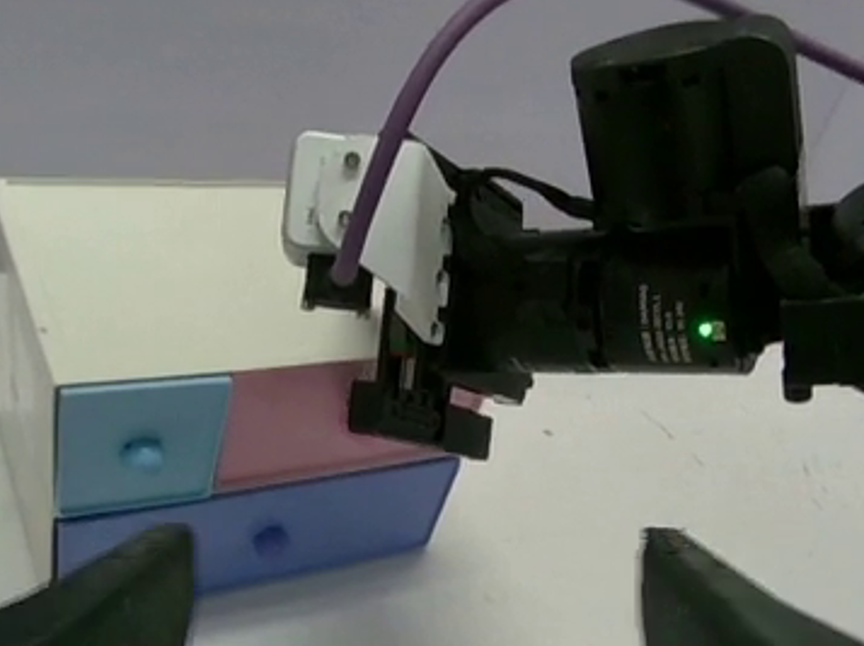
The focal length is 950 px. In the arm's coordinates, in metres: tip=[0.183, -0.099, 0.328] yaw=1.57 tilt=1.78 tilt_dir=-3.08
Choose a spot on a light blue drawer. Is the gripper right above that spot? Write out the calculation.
Light blue drawer: pixel (139, 443)
Spot straight below the gripper: below the image
Offset right in the image ≈ -0.084 m
Offset up in the image ≈ 0.227 m
Image right, in the arm's axes = (cos(yaw), sin(yaw)) = (cos(1.57), sin(1.57)) = (0.001, 1.000)
Image up, in the arm's axes = (-sin(yaw), cos(yaw)) = (-1.000, 0.001)
Move = offset right × image right + offset up × image up = -0.084 × (0.001, 1.000) + 0.227 × (-1.000, 0.001) = (-0.227, -0.084) m
New position = tip + move = (0.183, -0.099) + (-0.227, -0.084) = (-0.044, -0.183) m
Length of the move = √((-0.227)² + (-0.084)²) = 0.242 m
Lined up (within 0.02 m)? 0.242 ≥ 0.02, so no
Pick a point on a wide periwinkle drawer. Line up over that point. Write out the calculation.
Wide periwinkle drawer: pixel (257, 535)
Spot straight below the gripper: below the image
Offset right in the image ≈ -0.022 m
Offset up in the image ≈ 0.269 m
Image right, in the arm's axes = (cos(yaw), sin(yaw)) = (cos(1.57), sin(1.57)) = (0.001, 1.000)
Image up, in the arm's axes = (-sin(yaw), cos(yaw)) = (-1.000, 0.001)
Move = offset right × image right + offset up × image up = -0.022 × (0.001, 1.000) + 0.269 × (-1.000, 0.001) = (-0.269, -0.022) m
New position = tip + move = (0.183, -0.099) + (-0.269, -0.022) = (-0.086, -0.121) m
Length of the move = √((-0.269)² + (-0.022)²) = 0.270 m
Lined up before moving (within 0.02 m)? 0.270 ≥ 0.02, so no
